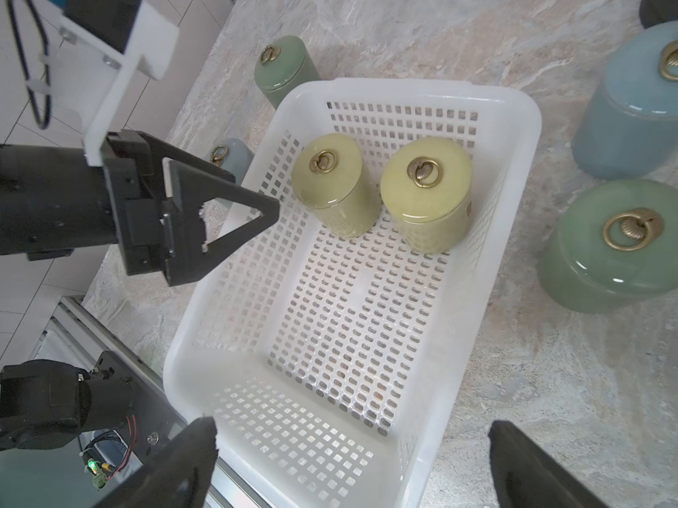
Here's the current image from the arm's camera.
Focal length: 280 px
> If your gaze crosses the photo side to side and lands on the green canister at x=630, y=244 earlier than the yellow-green tea canister at x=333, y=184, which edge is it heading toward, right or left?
Left
> Between the yellow-green tea canister at x=333, y=184 and the green canister at x=630, y=244, which has the larger pixel column number, counting from the image's left edge: the yellow-green tea canister at x=333, y=184 or the green canister at x=630, y=244?
The green canister
